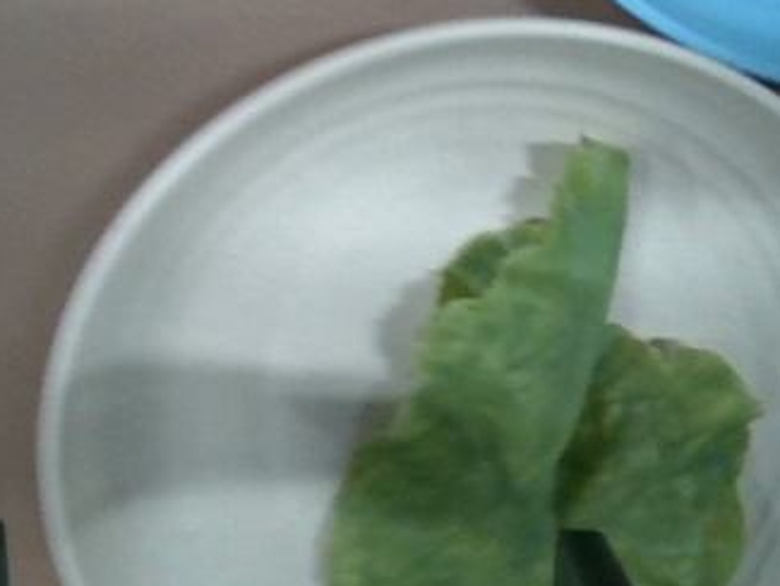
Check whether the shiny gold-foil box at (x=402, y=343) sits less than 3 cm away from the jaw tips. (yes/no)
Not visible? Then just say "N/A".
N/A

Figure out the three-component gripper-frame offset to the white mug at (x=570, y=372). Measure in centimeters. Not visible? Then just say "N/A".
N/A

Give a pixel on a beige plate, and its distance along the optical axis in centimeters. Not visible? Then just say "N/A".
(x=214, y=426), 22.0 cm

